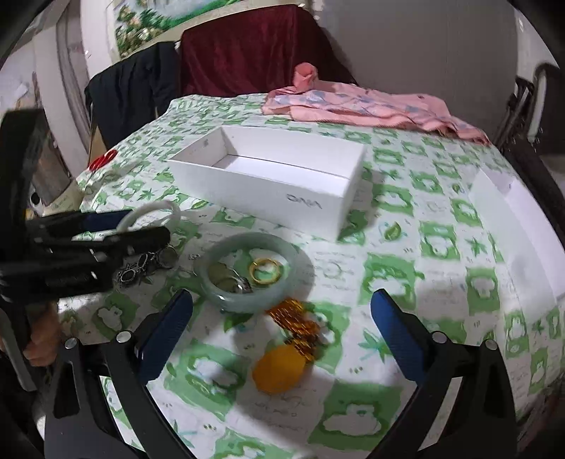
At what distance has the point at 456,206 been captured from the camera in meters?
0.184

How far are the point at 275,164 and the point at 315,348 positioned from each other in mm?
201

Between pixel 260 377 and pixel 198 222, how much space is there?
0.149 m

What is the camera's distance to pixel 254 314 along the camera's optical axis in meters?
0.134

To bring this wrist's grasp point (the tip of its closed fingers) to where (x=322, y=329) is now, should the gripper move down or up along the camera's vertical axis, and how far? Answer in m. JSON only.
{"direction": "down", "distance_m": 0.024}

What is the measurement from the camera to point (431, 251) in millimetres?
151

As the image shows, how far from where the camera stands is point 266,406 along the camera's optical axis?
9.2 cm

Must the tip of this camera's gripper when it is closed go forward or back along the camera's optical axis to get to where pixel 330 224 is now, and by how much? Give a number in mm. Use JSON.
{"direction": "forward", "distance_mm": 27}

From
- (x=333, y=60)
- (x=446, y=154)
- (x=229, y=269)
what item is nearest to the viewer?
(x=229, y=269)

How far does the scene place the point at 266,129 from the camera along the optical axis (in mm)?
226

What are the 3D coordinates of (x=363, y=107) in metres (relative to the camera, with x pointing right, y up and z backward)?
(0.170, 0.255, -0.367)

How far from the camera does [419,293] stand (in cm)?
12.8

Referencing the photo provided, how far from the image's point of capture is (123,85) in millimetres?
583

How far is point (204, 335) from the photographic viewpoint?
0.407 ft

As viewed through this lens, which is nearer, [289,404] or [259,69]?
[289,404]

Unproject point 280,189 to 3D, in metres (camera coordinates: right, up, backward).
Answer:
(0.000, 0.030, -0.153)

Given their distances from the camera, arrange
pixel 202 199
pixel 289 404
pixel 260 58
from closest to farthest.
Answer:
pixel 289 404 → pixel 202 199 → pixel 260 58

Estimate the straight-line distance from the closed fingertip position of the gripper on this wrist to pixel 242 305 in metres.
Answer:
0.026

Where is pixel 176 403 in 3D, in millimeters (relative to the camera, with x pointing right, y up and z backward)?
(-64, -106, -90)

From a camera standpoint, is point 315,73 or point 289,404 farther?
point 315,73

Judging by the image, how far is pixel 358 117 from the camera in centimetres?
33.7

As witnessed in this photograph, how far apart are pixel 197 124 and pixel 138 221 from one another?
1.016ft

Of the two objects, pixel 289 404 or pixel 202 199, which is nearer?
pixel 289 404

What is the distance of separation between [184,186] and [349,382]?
0.769 feet

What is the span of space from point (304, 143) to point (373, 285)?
0.156m

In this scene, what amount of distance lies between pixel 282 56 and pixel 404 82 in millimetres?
424

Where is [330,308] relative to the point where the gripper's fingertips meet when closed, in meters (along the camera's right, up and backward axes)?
(0.031, -0.013, -0.003)
